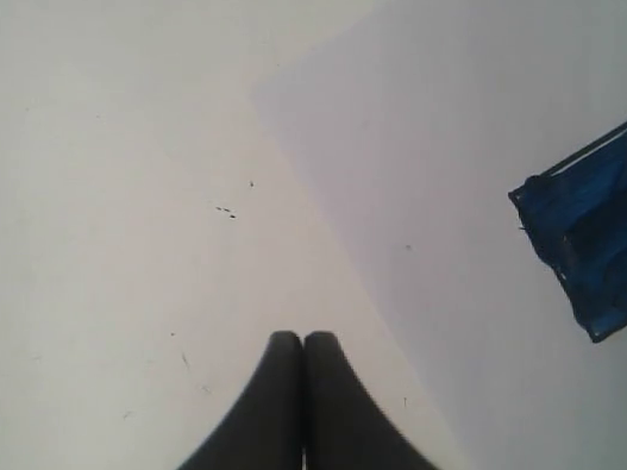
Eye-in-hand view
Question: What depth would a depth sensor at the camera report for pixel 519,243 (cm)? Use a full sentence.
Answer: Seen from the camera, pixel 519,243 lies at a depth of 26.4 centimetres.

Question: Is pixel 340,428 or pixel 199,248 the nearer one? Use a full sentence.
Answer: In the depth comparison of pixel 340,428 and pixel 199,248, the closer one is pixel 340,428.

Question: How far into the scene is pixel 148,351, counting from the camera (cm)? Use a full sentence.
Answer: The range from the camera to pixel 148,351 is 25.3 centimetres.

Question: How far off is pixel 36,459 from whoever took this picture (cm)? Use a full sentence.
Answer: Pixel 36,459 is at a depth of 25.2 centimetres.

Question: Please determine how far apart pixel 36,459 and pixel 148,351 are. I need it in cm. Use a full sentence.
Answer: distance from pixel 36,459 to pixel 148,351 is roughly 6.6 centimetres

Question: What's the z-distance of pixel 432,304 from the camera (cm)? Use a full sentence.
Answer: From where the picture was taken, pixel 432,304 is about 26.4 centimetres away.

